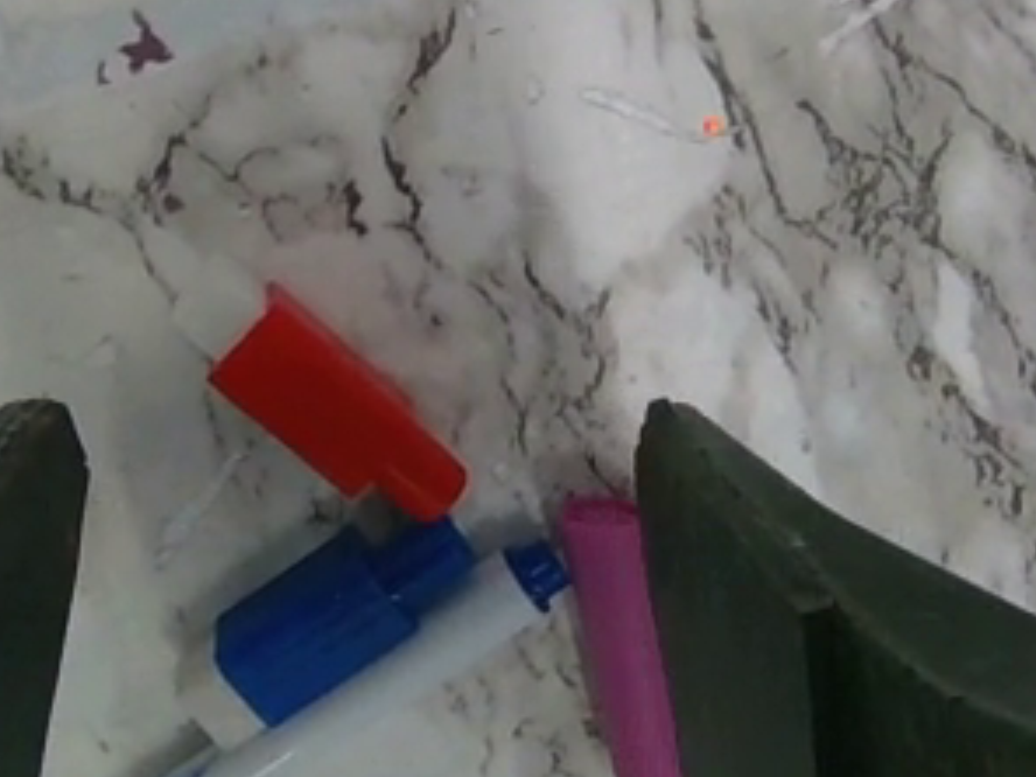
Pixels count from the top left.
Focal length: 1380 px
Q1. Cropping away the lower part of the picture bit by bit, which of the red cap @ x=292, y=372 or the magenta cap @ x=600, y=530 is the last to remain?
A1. The red cap.

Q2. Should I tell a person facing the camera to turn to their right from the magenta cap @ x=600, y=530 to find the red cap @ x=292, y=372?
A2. Yes.

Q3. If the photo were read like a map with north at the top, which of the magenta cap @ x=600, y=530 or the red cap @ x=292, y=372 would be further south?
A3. The magenta cap.

